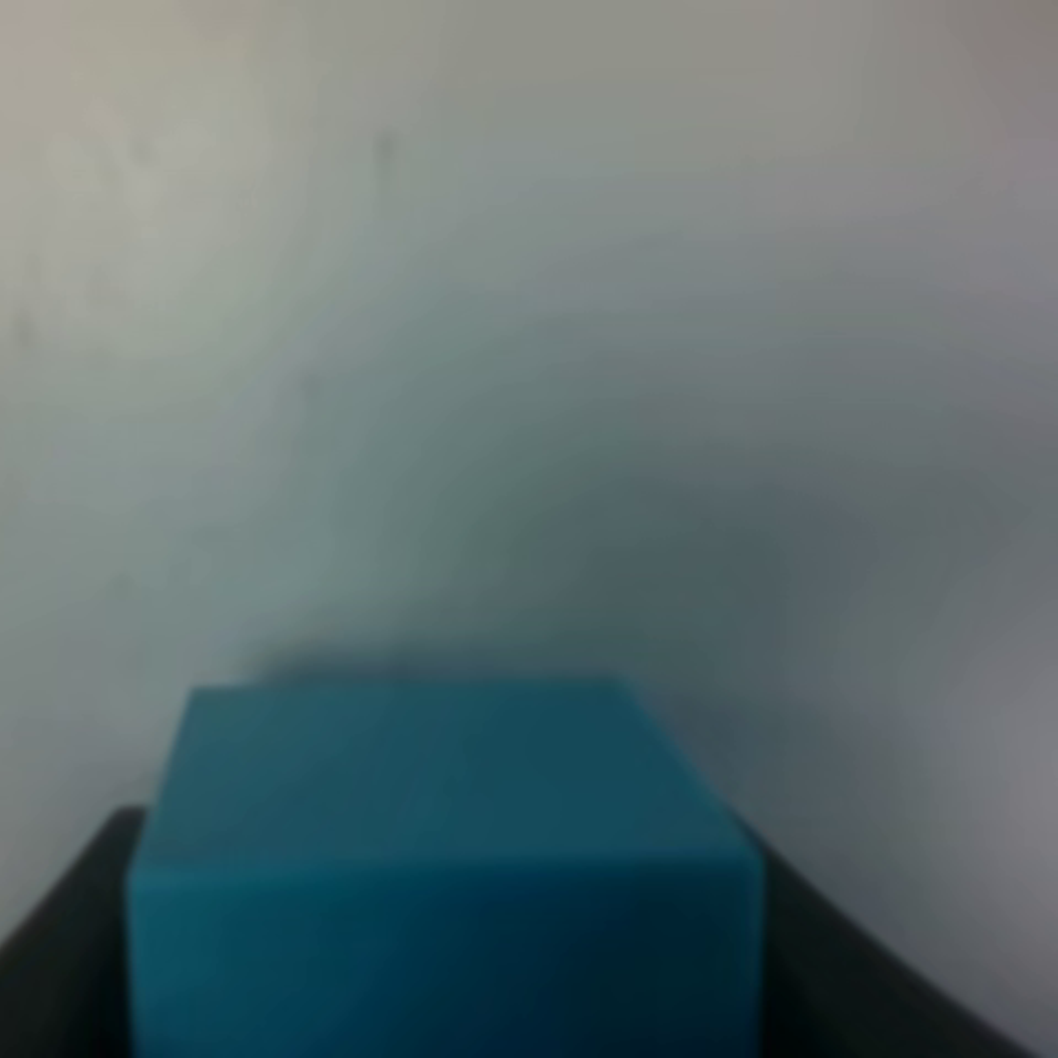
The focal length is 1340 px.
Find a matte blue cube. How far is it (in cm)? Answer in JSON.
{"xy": [463, 869], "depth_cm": 9.5}
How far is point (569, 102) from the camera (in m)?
0.137
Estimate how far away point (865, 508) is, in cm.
14.5
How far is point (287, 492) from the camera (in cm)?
14.2
